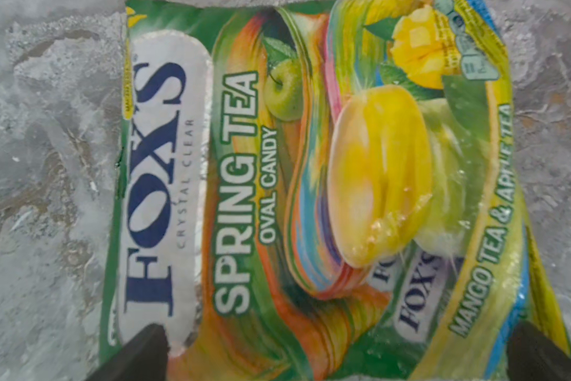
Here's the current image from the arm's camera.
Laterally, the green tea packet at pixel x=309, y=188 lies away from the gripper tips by 0.7 cm left.
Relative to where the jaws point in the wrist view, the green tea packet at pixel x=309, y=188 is 2.9 cm up.
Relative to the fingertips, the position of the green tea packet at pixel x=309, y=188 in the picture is higher.
